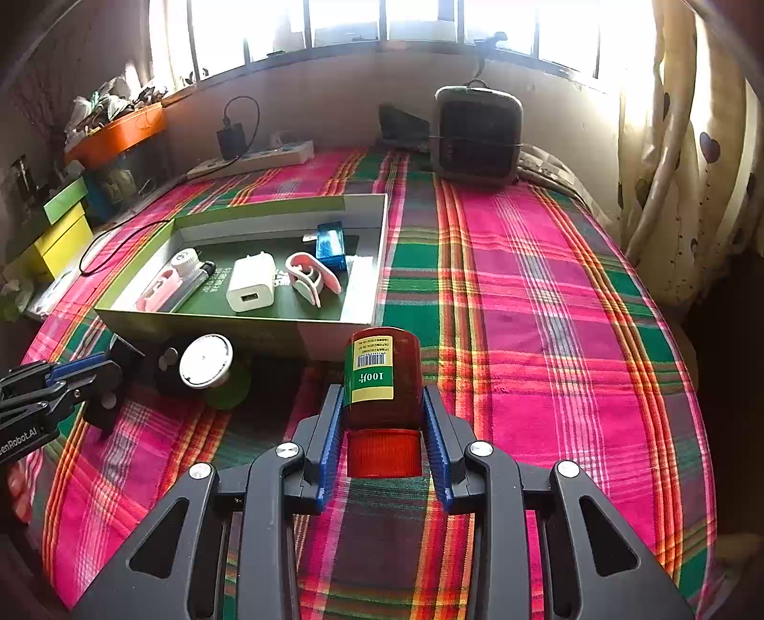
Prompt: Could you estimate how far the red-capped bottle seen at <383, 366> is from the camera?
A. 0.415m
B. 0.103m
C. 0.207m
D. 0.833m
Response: B

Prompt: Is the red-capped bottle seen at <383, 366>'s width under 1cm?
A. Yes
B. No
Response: B

